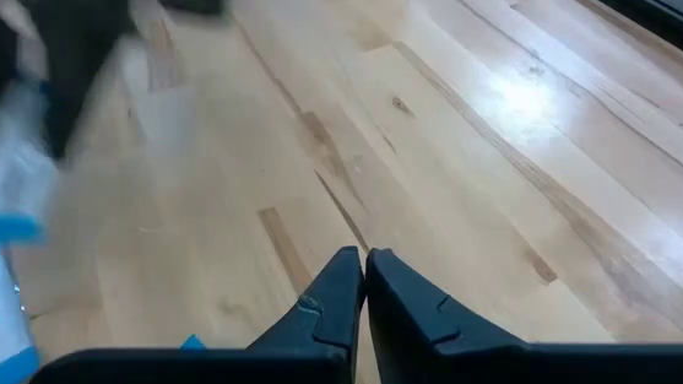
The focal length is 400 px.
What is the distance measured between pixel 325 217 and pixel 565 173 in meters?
0.167

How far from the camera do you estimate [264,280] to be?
0.688ft

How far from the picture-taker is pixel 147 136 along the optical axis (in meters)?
0.266

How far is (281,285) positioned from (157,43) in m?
0.245

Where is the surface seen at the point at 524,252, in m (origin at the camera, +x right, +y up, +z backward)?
(0.106, -0.035, -0.232)

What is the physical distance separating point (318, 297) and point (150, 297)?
0.531 feet

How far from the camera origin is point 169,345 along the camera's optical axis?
0.186 meters

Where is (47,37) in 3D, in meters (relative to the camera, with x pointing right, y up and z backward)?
(-0.132, 0.069, -0.174)

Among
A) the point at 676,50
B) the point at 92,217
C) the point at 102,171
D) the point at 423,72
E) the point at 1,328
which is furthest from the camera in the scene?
the point at 676,50

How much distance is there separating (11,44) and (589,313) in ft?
1.070

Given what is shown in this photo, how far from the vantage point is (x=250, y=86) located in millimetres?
304

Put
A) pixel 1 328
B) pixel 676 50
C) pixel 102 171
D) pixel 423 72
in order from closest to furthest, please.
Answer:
pixel 1 328
pixel 102 171
pixel 423 72
pixel 676 50

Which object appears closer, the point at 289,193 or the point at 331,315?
the point at 331,315

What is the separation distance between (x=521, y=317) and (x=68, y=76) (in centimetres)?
25.4

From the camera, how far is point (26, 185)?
7.53 inches

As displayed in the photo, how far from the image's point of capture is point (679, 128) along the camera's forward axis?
30.9cm

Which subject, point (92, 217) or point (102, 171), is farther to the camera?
point (102, 171)

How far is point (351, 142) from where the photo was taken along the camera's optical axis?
10.81 inches

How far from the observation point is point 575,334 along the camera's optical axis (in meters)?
0.204

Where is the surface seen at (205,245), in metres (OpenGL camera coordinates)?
(-0.076, -0.030, -0.220)

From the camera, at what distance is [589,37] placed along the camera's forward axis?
378 millimetres

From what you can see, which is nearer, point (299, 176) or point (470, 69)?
point (299, 176)
